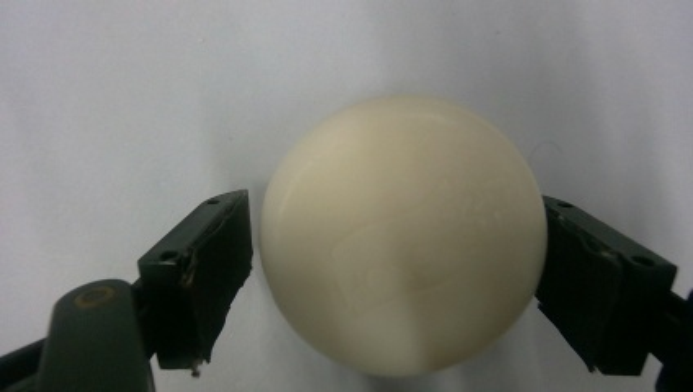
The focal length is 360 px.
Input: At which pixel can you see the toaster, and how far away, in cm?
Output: I can't answer that: there isn't a toaster in the photo.
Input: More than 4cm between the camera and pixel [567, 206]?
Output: yes
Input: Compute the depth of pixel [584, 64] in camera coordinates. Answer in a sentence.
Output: The distance from the camera to pixel [584, 64] comes out to 10.9cm.
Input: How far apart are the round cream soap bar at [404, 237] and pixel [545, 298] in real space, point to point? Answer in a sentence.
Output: From the round cream soap bar at [404, 237] to pixel [545, 298] it is 3.8cm.
